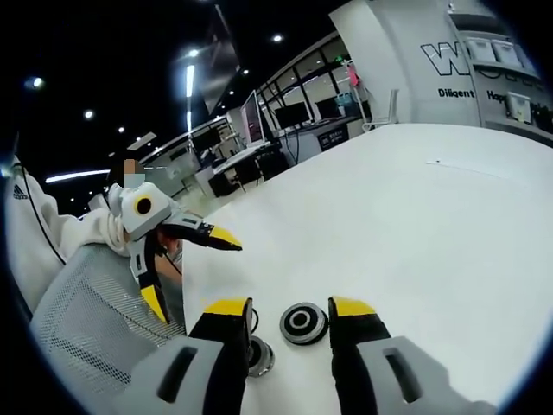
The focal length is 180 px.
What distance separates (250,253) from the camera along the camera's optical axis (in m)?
0.295

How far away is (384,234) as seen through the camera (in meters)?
0.214

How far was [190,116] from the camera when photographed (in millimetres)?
3986

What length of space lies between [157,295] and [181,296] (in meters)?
0.134

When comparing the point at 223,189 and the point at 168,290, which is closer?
the point at 168,290

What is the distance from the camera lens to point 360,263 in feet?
0.636

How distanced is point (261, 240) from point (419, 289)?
25.3 centimetres

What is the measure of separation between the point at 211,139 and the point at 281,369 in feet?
12.889

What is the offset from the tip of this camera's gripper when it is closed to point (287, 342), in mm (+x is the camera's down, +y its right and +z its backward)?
(60, -2, -16)

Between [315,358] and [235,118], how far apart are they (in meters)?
5.518

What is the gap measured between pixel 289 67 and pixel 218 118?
98.52 inches

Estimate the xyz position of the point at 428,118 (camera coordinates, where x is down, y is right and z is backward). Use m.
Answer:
(-0.574, 0.874, -0.749)

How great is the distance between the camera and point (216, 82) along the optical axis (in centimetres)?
62.7

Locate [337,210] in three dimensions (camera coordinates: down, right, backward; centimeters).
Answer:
(-0.4, 9.2, -31.1)

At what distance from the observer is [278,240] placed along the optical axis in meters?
0.298

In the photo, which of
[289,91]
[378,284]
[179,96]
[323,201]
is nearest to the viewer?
[378,284]

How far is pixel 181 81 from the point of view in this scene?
2496 mm

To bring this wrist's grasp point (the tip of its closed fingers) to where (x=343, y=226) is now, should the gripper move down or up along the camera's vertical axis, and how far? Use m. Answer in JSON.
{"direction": "up", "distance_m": 0.042}

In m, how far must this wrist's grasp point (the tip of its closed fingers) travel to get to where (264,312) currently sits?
0.080

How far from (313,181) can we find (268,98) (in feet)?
16.938

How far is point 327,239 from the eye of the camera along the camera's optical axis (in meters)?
0.254

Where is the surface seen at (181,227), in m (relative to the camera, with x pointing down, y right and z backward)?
(0.021, -0.143, -0.226)

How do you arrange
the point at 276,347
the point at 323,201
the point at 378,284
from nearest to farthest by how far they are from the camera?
the point at 276,347
the point at 378,284
the point at 323,201

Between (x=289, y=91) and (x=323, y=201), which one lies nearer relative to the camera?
(x=323, y=201)

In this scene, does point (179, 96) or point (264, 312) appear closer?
point (264, 312)

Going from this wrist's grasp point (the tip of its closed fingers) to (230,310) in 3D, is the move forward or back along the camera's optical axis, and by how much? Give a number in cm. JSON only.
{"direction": "back", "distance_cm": 3.2}

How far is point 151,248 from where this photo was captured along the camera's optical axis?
205 mm
